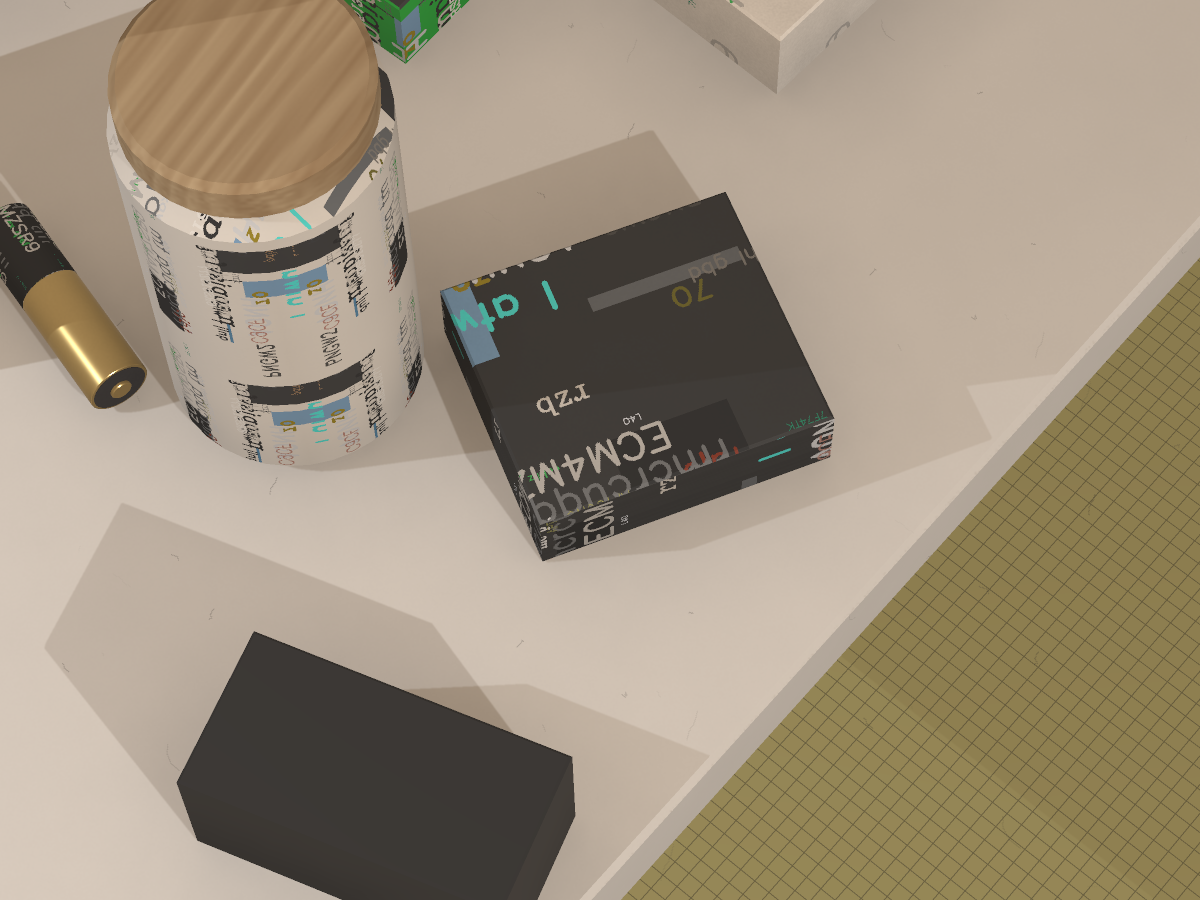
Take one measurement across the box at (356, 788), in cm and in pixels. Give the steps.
Actual size ≈ 9.7 cm
Edge pixels: (204, 728), (552, 865)
Size in the image = √((552 - 204)² + (865 - 728)²) = 374 px
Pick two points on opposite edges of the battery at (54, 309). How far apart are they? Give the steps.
Actual size ≈ 1.8 cm
Edge pixels: (34, 324), (86, 287)
Size in the image = √((86 - 34)² + (324 - 287)²) = 64 px
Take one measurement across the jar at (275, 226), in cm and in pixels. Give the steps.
Actual size ≈ 7.0 cm
Edge pixels: (135, 244), (407, 210)
Size in the image = √((407 - 135)² + (244 - 210)²) = 274 px
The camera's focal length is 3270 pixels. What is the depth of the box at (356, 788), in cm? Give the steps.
Distance = focal length · actual size / size in the image = 3270 · 9.7 / 374 = 84.8 cm
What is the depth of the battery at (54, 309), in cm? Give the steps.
Distance = focal length · actual size / size in the image = 3270 · 1.8 / 64 = 92.0 cm
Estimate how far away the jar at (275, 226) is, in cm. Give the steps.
Distance = focal length · actual size / size in the image = 3270 · 7.0 / 274 = 83.5 cm
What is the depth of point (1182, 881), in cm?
156.8
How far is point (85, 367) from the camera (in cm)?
91.3
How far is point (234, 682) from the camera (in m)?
0.84
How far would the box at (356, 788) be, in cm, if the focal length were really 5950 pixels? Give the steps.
Distance = focal length · actual size / size in the image = 5950 · 9.7 / 374 = 154.3 cm
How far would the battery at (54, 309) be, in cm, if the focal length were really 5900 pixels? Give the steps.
Distance = focal length · actual size / size in the image = 5900 · 1.8 / 64 = 165.9 cm
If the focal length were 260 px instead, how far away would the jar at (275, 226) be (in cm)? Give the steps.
Distance = focal length · actual size / size in the image = 260 · 7.0 / 274 = 6.6 cm
